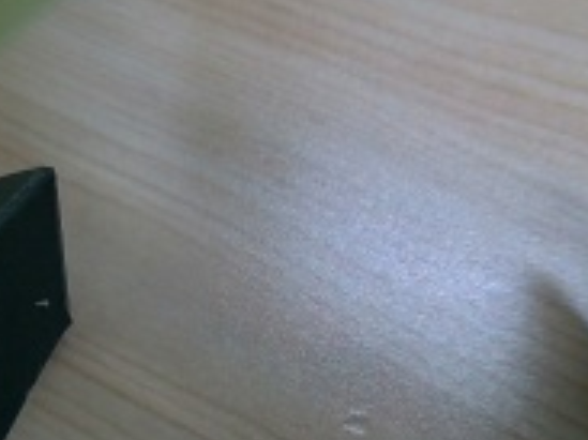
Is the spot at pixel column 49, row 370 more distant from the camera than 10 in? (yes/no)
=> no
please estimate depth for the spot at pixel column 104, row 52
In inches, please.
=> around 5.2 in
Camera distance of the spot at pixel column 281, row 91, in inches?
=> around 5.1 in
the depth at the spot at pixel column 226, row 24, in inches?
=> around 5.3 in
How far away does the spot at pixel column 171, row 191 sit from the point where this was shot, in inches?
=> around 4.8 in
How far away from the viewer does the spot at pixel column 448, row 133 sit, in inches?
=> around 5.0 in
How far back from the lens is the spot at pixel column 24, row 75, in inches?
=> around 5.2 in
